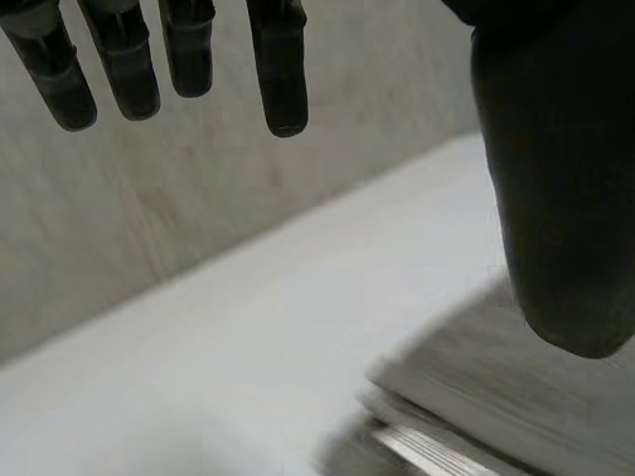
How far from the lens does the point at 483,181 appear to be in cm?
69.9

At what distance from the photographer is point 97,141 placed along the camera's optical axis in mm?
584

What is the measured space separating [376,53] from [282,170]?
273mm

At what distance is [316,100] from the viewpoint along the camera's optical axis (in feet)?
2.55

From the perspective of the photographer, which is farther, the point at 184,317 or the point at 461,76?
the point at 461,76

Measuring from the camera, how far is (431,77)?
93.2cm

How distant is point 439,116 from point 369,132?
7.17 inches

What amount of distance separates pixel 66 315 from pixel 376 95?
592 mm

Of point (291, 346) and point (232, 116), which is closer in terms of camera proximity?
point (291, 346)

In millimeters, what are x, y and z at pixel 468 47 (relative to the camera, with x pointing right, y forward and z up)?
(291, 988, 371)

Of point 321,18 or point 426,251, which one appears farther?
point 321,18

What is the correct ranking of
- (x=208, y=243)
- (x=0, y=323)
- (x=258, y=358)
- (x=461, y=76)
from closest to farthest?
(x=258, y=358) < (x=0, y=323) < (x=208, y=243) < (x=461, y=76)

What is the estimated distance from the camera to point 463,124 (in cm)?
99.9

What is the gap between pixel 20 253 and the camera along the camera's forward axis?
0.54m

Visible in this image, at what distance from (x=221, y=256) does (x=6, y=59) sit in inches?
13.64

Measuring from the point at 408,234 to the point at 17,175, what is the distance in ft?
1.50

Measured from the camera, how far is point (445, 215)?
633 mm

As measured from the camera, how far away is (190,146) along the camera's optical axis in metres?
0.66

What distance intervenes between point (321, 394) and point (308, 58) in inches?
21.78

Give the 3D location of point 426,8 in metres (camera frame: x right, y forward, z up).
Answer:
(0.194, 0.907, 0.412)

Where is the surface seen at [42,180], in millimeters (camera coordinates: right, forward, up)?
(-317, 549, 66)

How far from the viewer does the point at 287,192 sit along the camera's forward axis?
760mm

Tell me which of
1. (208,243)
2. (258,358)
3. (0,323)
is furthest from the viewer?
(208,243)
